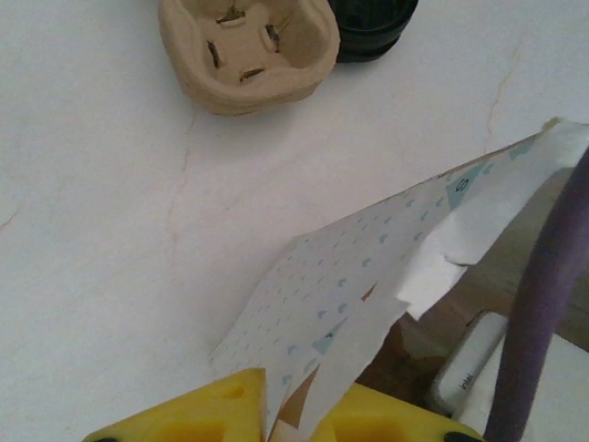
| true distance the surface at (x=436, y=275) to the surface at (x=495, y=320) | 9.7cm |
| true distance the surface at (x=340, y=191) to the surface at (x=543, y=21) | 27.3cm |
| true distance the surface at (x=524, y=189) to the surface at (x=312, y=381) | 4.8cm |
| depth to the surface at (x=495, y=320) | 15.3cm |
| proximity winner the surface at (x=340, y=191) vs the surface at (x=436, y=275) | the surface at (x=436, y=275) |
